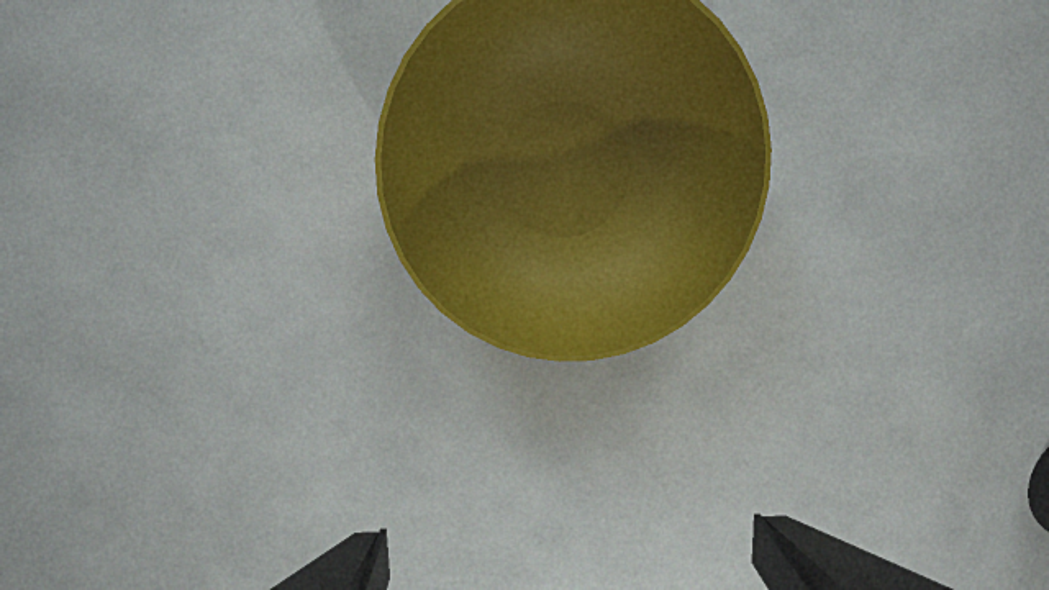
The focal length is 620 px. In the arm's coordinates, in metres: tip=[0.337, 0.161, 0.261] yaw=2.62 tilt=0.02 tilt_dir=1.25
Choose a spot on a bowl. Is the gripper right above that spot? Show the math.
Bowl: at (572, 169)
Where the gripper would land: (526, 284)
Error right in the picture ≈ 0.030 m
Error up in the picture ≈ 0.067 m
Picture right, in the arm's axes = (cos(yaw), sin(yaw)) = (cos(2.62), sin(2.62)) = (-0.867, 0.498)
Picture up, in the arm's axes = (-sin(yaw), cos(yaw)) = (-0.498, -0.867)
Move = error right * picture right + error up * picture up = 0.030 * (-0.867, 0.498) + 0.067 * (-0.498, -0.867) = (-0.059, -0.043) m
New position = tip + move = (0.337, 0.161) + (-0.059, -0.043) = (0.278, 0.118) m
Length of the move = sqrt((-0.059)^2 + (-0.043)^2) = 0.073 m
Lined up (within 0.02 m)? 0.073 >= 0.02, so no
